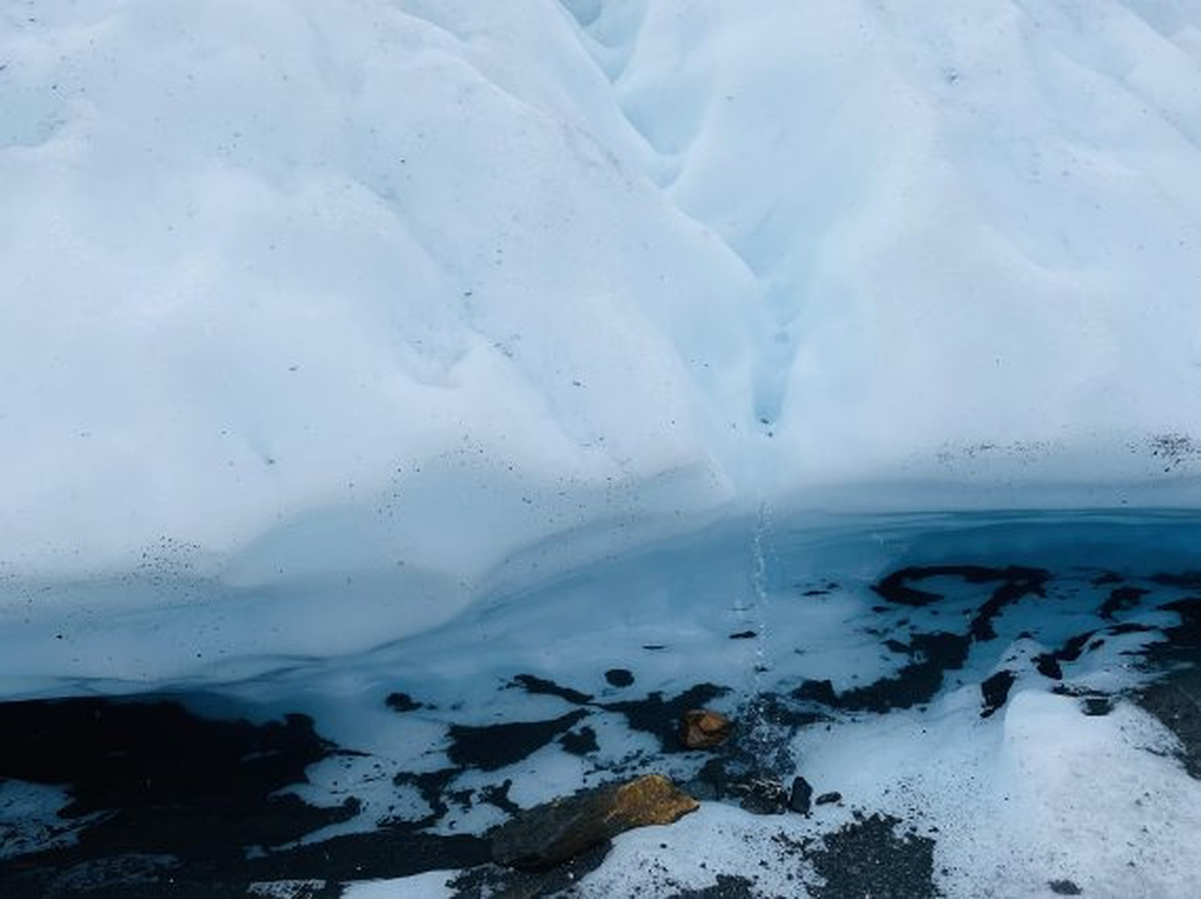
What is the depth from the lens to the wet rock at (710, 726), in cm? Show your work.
Edge pixels: (681, 729), (732, 729)
Physical span across the line of sight ≈ 17.2 cm
Apparent span = 732 - 681 = 51 px
Focal length ≈ 960 px
Distance from the camera = focal length × physical span / apparent span = 960 × 17.2 / 51 = 323.8 cm
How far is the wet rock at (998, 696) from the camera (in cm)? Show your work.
Edge pixels: (1002, 670), (984, 717)
Physical span across the line of sight ≈ 17.7 cm
Apparent span = √((1002 - 984)² + (717 - 670)²) = 50 px
Distance from the camera = focal length × physical span / apparent span = 960 × 17.7 / 50 = 339.8 cm
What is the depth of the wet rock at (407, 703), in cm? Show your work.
Edge pixels: (384, 701), (423, 704)
Physical span across the line of sight ≈ 13.8 cm
Apparent span = √((423 - 384)² + (704 - 701)²) = 39 px
Distance from the camera = focal length × physical span / apparent span = 960 × 13.8 / 39 = 339.7 cm
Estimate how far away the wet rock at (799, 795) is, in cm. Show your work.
Edge pixels: (799, 775), (799, 814)
Physical span across the line of sight ≈ 12.5 cm
Apparent span = 814 - 775 = 39 px
Distance from the camera = focal length × physical span / apparent span = 960 × 12.5 / 39 = 307.7 cm
